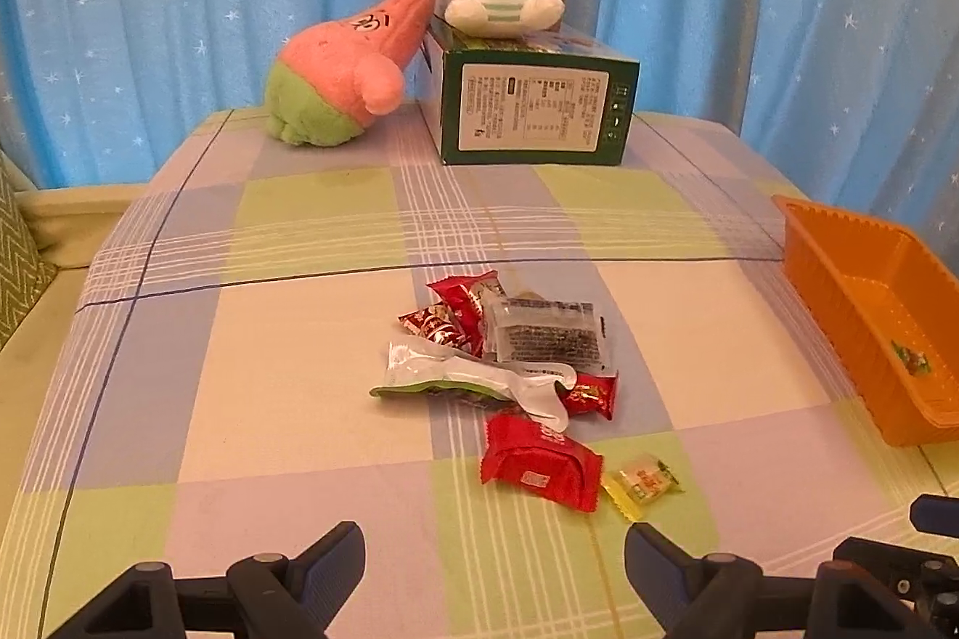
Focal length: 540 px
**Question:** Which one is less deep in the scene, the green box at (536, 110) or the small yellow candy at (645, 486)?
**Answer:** small yellow candy

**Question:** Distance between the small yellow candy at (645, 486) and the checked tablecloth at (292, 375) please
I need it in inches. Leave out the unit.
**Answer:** 8.7

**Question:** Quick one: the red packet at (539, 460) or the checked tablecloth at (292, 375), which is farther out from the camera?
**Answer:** checked tablecloth

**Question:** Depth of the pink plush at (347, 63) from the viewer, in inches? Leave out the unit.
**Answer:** 18.8

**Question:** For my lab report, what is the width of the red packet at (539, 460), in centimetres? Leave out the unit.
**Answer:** 3.4

